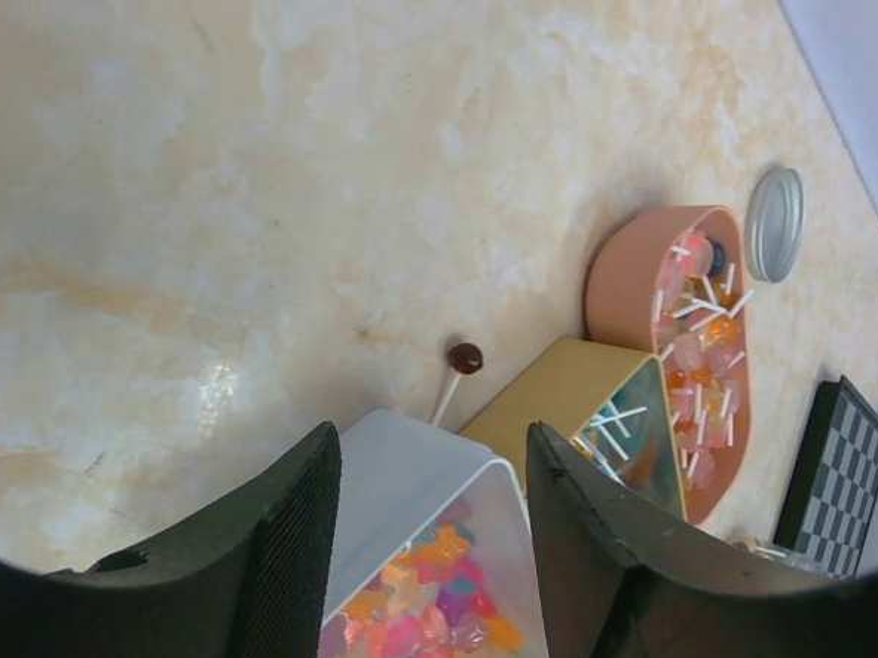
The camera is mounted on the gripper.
From the end effector fingertips to the salmon-pink plastic bowl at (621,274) it is 20.0 cm.
